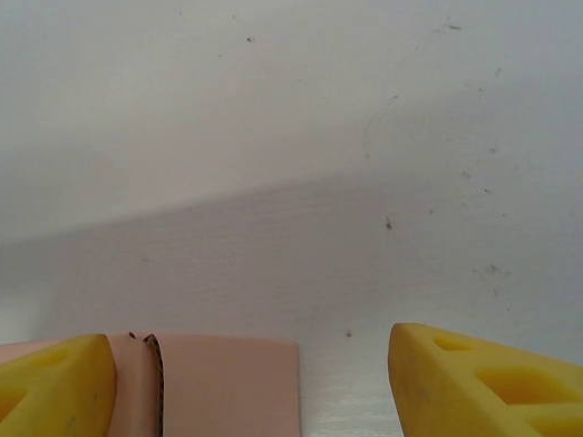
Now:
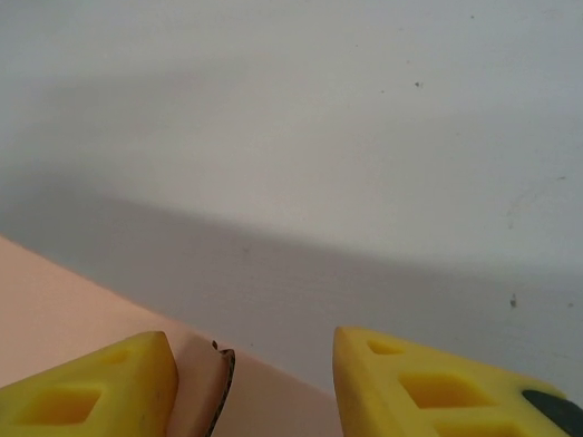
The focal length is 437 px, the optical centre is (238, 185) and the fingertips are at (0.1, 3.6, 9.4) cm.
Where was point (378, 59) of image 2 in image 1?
[206, 22]
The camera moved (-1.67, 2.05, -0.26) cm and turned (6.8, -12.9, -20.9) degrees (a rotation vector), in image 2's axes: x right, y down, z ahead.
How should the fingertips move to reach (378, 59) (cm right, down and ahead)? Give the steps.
Same point in image 1: (206, 22)
Lens distortion: small
With the camera's turn undone = (206, 22) rotated by (-6.8, 12.9, 20.9) degrees = (353, 92)
Disparity in y = 92 - 59 = 33 px
Pixels from centre = 92 - 185 = -93 px
Depth = (focal length * move down - pixels from centre * move ahead) / disparity = (437 * 2.05 - (-93) * (-0.26)) / 33 = (895.85 - 24.18) / 33 = 871.67 / 33 = 26.4 cm
Right of the camera = (x - centre x) * depth / focal length = (378 - 238) * 26.4 / 437 = 8.5 cm
Down from the camera = (y - centre y) * depth / focal length = (59 - 185) * 26.4 / 437 = -7.6 cm
Offset = (right, down, depth) - fingertips = (8.5, -7.6, 26.4) - (0.1, 3.6, 9.4) = (8.4, -11.2, 17.0) cm
Would the fingertips close on that exact spot? no
